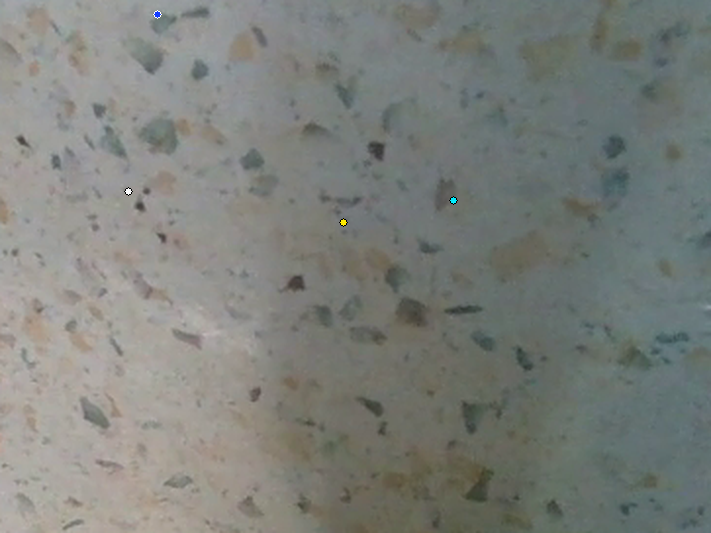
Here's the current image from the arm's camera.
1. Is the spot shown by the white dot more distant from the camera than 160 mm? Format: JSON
{"result": false}
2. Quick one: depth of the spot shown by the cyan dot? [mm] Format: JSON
{"result_mm": 69}
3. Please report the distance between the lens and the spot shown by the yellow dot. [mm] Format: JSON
{"result_mm": 73}
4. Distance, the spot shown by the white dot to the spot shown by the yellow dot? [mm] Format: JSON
{"result_mm": 22}
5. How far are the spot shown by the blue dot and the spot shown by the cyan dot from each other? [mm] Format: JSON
{"result_mm": 31}
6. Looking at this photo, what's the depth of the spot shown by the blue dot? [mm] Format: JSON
{"result_mm": 69}
